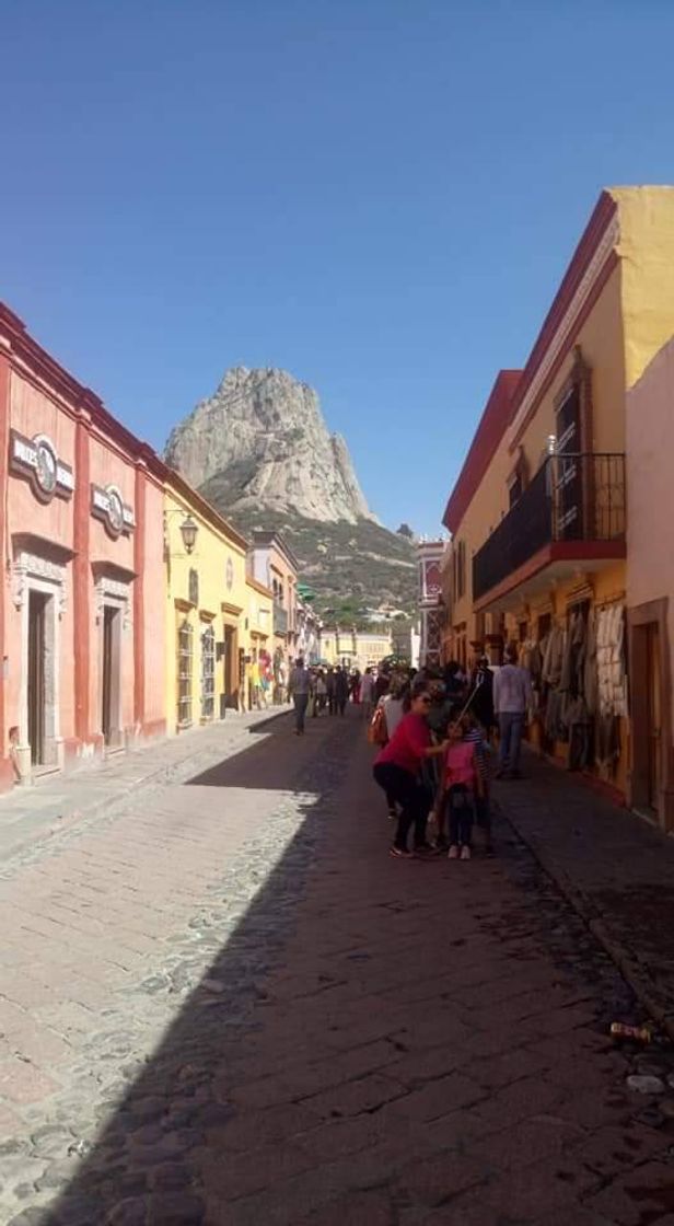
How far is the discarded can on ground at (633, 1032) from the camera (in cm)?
441.0
